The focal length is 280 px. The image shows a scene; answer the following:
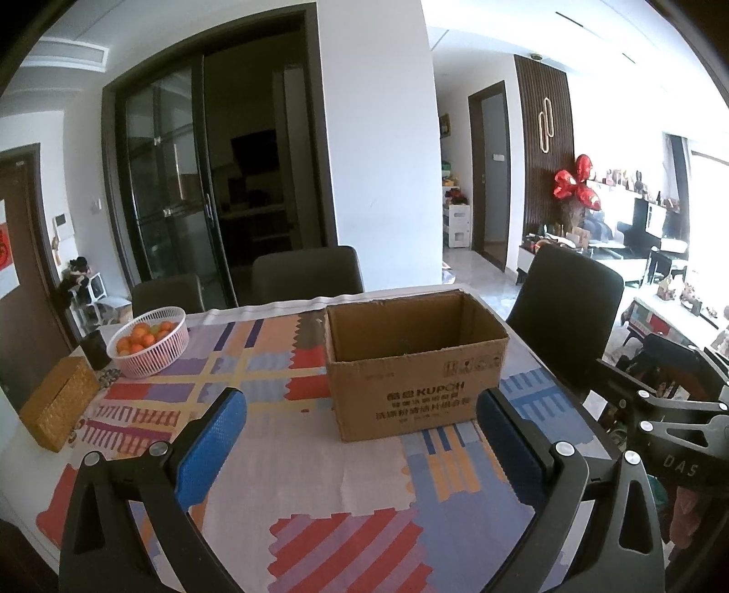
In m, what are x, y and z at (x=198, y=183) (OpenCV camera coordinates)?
(-0.982, -0.767, 1.360)

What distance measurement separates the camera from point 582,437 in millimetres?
300

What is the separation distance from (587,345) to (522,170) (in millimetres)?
2154

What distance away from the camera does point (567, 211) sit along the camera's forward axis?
6.705ft

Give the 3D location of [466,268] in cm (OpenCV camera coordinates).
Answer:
(116.7, -45.9, 293.6)

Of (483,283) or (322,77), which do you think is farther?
(483,283)

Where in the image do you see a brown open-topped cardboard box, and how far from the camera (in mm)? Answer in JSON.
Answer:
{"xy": [413, 370], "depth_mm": 314}

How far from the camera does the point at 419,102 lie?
1.155 meters

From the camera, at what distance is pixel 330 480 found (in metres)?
0.318

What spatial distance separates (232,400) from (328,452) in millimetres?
308

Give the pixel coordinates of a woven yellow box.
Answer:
[59,402]

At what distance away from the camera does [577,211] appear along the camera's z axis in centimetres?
196.7

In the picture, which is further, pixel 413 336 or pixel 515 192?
pixel 515 192

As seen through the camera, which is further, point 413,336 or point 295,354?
point 295,354

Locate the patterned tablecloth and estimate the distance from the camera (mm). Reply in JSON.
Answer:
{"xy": [292, 475], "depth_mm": 325}

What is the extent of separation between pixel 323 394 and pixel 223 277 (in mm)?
1474

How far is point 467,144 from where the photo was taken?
3016mm

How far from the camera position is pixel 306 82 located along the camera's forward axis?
1113 millimetres

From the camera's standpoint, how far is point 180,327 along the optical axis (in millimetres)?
581

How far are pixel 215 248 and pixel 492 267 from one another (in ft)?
9.067
